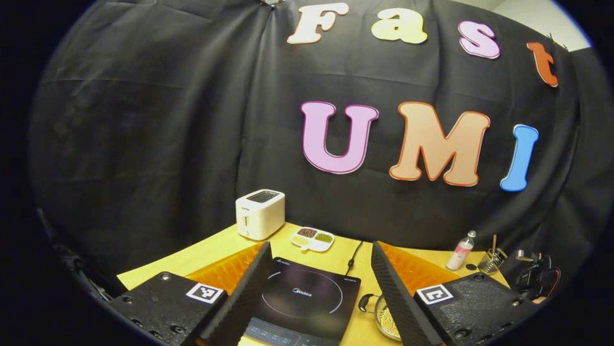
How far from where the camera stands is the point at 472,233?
1.566 ft

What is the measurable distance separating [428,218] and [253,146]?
0.838 meters

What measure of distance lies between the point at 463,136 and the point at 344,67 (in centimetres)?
54.3

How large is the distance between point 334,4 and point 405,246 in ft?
4.357

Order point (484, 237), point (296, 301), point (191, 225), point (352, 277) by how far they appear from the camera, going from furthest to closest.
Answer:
1. point (191, 225)
2. point (484, 237)
3. point (352, 277)
4. point (296, 301)

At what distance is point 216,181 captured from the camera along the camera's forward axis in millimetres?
866

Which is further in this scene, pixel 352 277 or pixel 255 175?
pixel 255 175

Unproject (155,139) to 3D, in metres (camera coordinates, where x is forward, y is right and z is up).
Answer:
(0.589, -0.574, 0.122)

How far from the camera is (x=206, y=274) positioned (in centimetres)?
9.2

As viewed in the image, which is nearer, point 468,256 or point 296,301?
point 296,301

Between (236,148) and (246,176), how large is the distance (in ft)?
0.516

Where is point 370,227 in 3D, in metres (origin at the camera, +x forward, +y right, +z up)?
(0.761, 0.253, -0.255)

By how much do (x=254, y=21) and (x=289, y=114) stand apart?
26.99 inches

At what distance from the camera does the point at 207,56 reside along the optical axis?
0.654m

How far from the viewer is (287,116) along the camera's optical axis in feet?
2.723

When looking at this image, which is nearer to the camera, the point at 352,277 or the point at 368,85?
the point at 352,277

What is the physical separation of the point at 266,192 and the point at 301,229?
230 millimetres

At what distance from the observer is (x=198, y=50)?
0.603 metres

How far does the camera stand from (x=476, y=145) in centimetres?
50.7

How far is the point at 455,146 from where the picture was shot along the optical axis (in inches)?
21.46

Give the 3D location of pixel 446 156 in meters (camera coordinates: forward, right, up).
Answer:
(0.568, 0.478, 0.055)

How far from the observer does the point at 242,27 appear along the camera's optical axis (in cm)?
73.2

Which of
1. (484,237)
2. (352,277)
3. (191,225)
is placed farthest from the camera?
(191,225)
